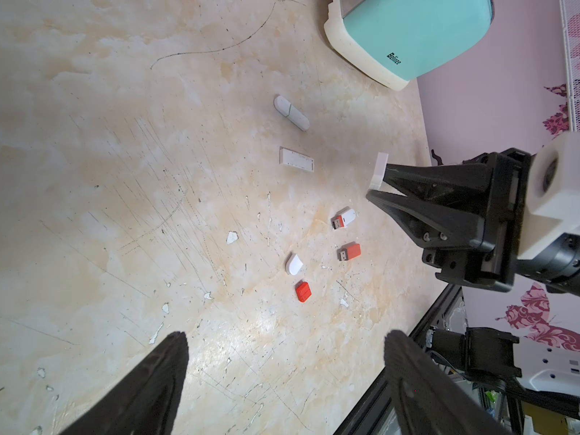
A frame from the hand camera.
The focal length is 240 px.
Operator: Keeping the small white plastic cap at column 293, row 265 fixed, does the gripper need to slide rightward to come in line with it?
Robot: Yes
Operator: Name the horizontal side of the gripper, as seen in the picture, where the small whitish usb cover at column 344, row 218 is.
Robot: right
